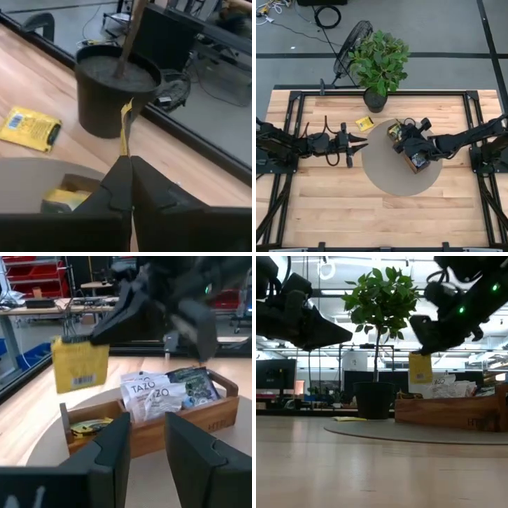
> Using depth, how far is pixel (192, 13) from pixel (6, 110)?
2.82 meters
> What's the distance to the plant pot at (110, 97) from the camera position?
0.27 meters
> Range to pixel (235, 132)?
2.09 meters
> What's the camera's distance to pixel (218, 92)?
2.59 meters
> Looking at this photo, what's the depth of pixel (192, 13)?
2.66 meters
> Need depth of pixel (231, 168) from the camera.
0.36 meters
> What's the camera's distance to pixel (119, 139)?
0.34 meters
